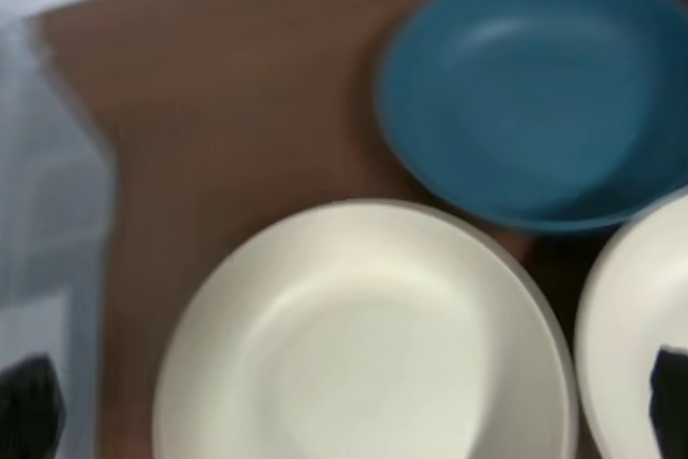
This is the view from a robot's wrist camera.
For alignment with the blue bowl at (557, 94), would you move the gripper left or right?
right

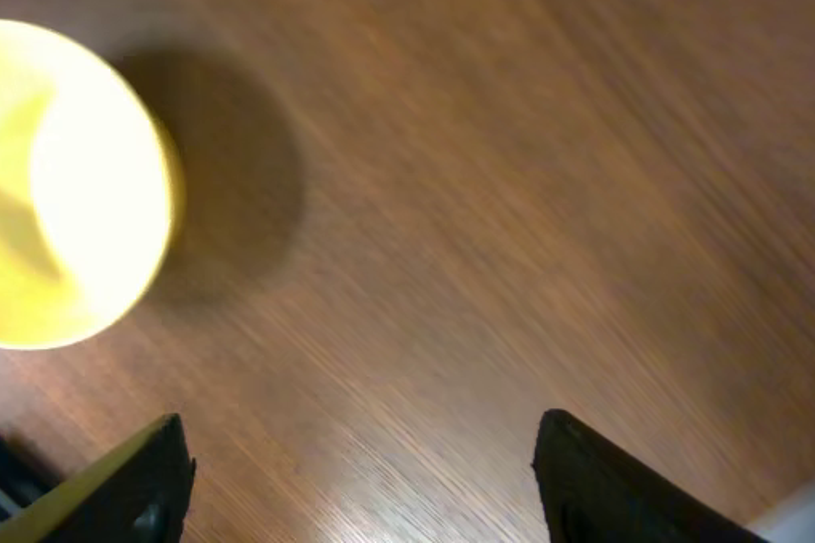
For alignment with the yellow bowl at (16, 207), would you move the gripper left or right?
left

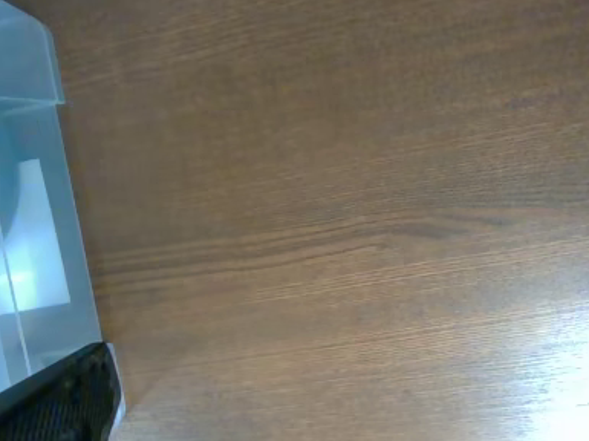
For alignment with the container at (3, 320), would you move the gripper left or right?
left

